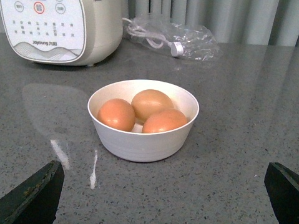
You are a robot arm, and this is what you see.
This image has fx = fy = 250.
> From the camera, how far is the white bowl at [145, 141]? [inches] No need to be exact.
9 in
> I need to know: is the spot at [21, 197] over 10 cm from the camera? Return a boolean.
false
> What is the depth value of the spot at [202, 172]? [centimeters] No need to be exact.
24 cm
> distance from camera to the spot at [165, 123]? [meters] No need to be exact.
0.24 m
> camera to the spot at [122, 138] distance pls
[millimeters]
226 mm
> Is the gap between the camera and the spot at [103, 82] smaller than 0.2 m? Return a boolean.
false
